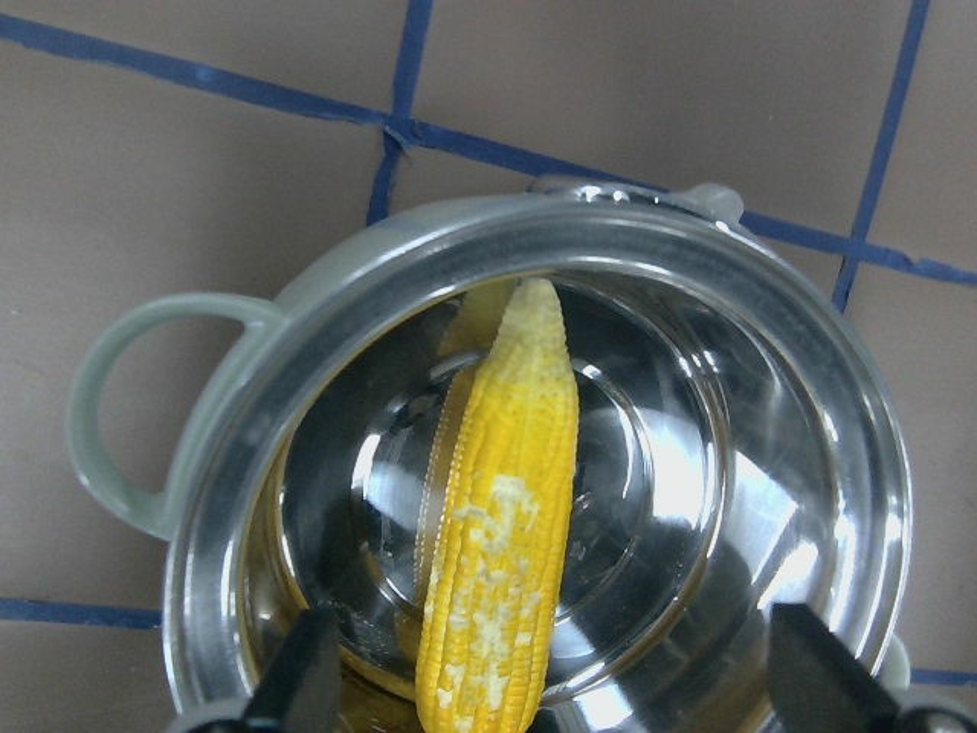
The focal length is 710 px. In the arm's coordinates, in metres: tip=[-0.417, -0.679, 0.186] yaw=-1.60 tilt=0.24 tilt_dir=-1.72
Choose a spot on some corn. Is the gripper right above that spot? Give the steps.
Corn: pixel (496, 568)
Where the gripper would land: (465, 494)
Offset right in the picture: about 0.010 m
Offset up in the picture: about -0.027 m
Picture right, in the arm's axes = (cos(yaw), sin(yaw)) = (cos(-1.60), sin(-1.60)) = (-0.029, -1.000)
Picture up, in the arm's axes = (-sin(yaw), cos(yaw)) = (1.000, -0.029)
Move = offset right * picture right + offset up * picture up = 0.010 * (-0.029, -1.000) + (-0.027) * (1.000, -0.029) = (-0.027, -0.009) m
Goal = tip + move = (-0.417, -0.679) + (-0.027, -0.009) = (-0.444, -0.688) m
Distance to move = sqrt((-0.027)^2 + (-0.009)^2) = 0.028 m
Lined up (within 0.02 m)? 0.028 >= 0.02, so no
